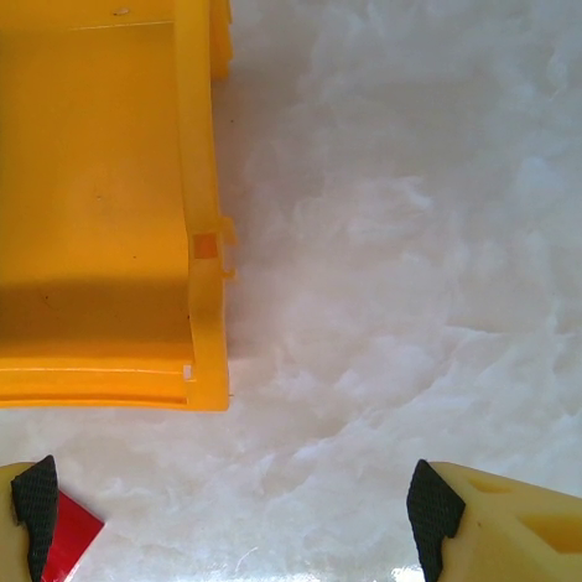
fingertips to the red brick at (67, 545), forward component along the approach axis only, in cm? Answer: Approx. 7.2cm
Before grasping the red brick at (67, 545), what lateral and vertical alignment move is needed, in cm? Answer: 6.9cm left, then 11.0cm down
